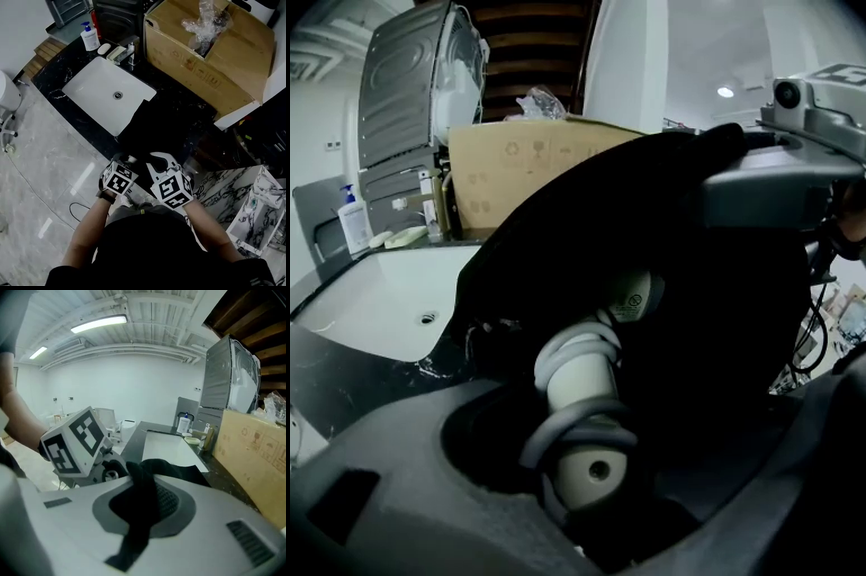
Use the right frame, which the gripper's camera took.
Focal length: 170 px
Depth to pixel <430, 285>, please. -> 35.6 centimeters, roughly.
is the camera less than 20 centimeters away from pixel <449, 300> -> No.
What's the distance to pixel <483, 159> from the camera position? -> Estimated at 31.4 centimeters.
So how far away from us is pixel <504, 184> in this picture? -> It's about 36.1 centimeters away.
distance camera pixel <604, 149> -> 32.2 centimeters.
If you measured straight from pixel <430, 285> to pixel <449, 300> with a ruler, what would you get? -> The distance is about 7.2 centimeters.
